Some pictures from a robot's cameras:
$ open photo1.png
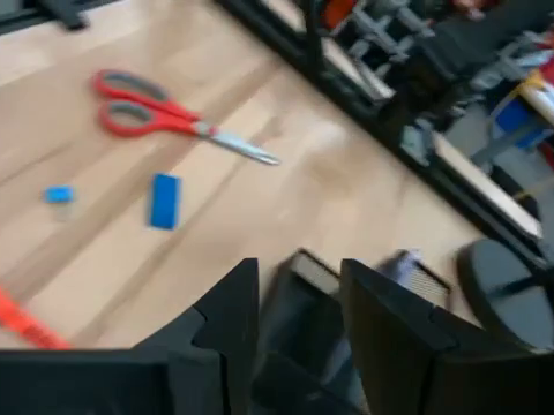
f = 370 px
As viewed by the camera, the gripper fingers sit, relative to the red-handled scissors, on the right.
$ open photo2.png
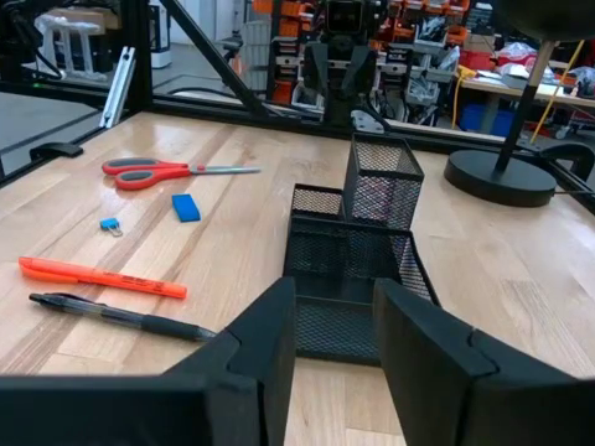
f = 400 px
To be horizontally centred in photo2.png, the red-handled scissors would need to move right.
